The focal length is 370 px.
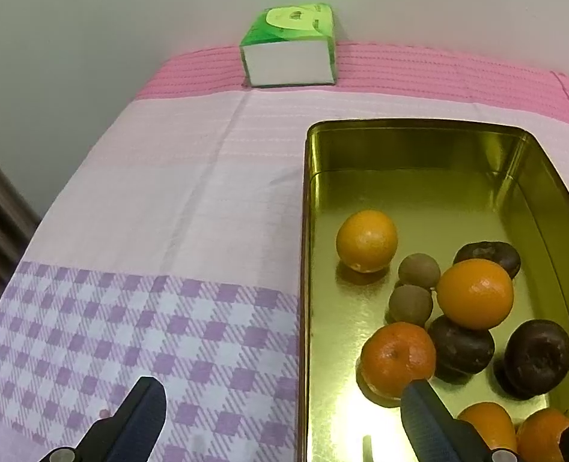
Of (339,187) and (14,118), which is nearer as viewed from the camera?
(339,187)

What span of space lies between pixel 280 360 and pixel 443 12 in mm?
448

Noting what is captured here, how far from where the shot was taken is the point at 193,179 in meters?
0.298

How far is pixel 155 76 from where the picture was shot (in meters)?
0.455

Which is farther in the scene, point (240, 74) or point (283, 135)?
point (240, 74)

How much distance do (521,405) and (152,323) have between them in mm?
226

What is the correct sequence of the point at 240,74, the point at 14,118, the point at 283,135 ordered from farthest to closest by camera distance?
the point at 14,118, the point at 240,74, the point at 283,135

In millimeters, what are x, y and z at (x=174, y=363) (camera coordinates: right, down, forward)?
(-64, 76, 198)

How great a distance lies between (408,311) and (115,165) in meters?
0.294

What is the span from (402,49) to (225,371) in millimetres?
431

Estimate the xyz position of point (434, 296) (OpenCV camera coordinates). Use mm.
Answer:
(87, 36, 200)

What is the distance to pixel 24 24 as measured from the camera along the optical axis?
449 mm

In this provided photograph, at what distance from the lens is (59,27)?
461 mm

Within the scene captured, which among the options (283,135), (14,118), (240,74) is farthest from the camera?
(14,118)

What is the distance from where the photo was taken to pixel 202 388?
186 millimetres

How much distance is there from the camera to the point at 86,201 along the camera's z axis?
0.305 metres

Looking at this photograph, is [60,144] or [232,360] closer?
[232,360]

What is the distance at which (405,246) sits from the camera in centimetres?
23.0

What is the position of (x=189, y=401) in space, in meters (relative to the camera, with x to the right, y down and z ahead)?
(-0.053, 0.092, 0.183)

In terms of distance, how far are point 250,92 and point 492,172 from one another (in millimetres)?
255

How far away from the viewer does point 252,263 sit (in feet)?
0.771

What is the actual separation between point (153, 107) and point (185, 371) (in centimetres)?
32.0

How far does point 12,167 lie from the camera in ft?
2.524
